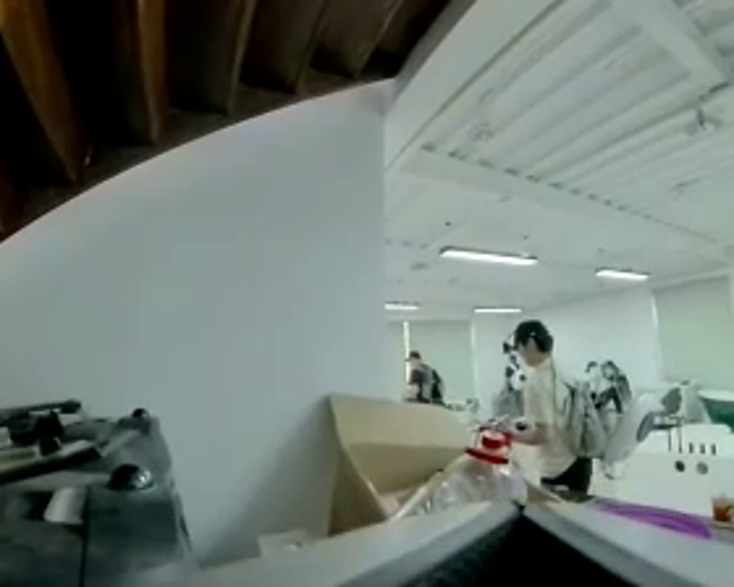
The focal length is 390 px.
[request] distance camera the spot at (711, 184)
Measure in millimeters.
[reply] about 2430 millimeters
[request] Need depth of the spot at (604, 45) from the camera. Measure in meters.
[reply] about 1.426 meters
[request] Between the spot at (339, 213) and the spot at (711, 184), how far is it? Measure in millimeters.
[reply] about 3120 millimeters
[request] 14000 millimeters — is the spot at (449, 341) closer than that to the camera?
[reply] yep
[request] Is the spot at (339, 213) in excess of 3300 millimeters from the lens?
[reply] nope
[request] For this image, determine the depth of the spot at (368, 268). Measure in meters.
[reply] about 1.688 meters
